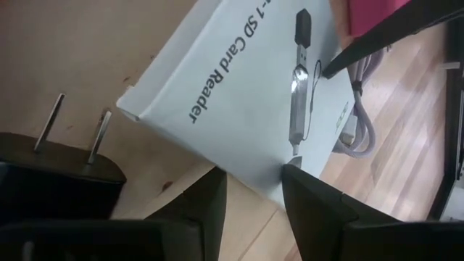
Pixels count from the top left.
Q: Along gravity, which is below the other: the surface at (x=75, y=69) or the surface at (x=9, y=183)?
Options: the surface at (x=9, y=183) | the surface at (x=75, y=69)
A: the surface at (x=75, y=69)
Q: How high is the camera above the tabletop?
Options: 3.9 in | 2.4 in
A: 3.9 in
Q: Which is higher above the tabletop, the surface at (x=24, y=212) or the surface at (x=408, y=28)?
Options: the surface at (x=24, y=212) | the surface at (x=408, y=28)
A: the surface at (x=408, y=28)
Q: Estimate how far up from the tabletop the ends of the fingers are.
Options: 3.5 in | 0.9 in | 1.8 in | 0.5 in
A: 0.9 in
